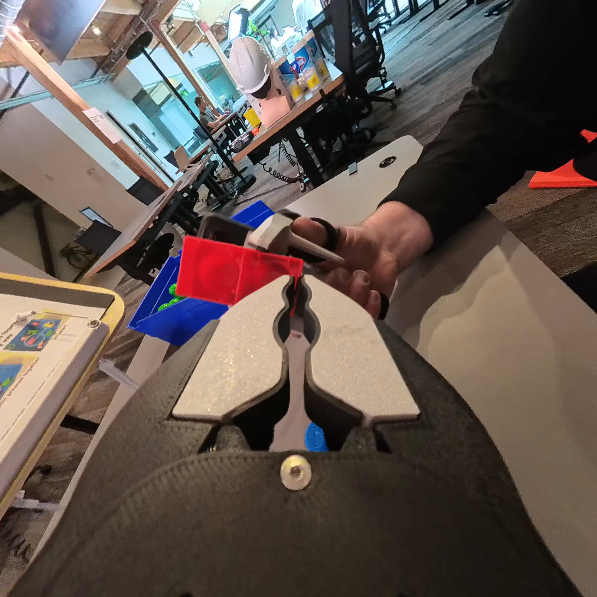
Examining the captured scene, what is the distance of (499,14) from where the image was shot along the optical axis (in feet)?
8.880

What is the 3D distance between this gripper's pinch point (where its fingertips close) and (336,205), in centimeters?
42.6

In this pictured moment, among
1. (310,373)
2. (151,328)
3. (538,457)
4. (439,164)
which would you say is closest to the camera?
(310,373)

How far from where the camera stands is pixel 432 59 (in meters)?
2.972

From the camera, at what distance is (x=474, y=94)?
0.290 meters

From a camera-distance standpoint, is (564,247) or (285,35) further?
(285,35)

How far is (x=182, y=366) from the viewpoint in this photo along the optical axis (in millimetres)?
76

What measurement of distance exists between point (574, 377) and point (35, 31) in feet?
18.047

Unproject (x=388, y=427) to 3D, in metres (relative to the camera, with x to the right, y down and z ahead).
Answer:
(0.022, 0.031, 0.061)

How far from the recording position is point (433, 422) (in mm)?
62

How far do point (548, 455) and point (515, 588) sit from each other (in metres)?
0.198

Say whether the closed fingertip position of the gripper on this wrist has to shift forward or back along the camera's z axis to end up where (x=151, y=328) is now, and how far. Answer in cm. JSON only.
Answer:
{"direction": "forward", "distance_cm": 32.2}

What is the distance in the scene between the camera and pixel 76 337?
1.011 ft

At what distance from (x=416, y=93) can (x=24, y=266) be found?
7.071 metres

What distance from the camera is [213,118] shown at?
4803 millimetres

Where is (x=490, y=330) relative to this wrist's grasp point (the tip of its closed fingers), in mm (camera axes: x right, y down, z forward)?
(176, 39, 87)

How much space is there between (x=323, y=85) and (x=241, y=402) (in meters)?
1.777

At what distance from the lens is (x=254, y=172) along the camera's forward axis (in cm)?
426.6

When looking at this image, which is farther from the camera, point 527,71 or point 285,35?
point 285,35

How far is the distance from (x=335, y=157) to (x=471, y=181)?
237.9 centimetres

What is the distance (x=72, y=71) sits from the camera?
4750 mm

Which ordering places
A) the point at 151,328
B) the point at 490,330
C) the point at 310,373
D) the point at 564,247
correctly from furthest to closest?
the point at 564,247 > the point at 151,328 > the point at 490,330 > the point at 310,373

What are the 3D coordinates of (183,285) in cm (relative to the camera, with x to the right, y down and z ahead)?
(-6.2, -0.7, 13.6)

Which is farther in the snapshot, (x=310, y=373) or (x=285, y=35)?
(x=285, y=35)

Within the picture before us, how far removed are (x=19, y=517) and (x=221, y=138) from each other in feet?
17.112

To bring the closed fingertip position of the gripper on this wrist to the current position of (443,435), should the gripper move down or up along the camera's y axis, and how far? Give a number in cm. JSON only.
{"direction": "down", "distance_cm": 4.2}

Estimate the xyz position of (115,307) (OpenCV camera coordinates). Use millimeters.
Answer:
(-257, 13, 352)
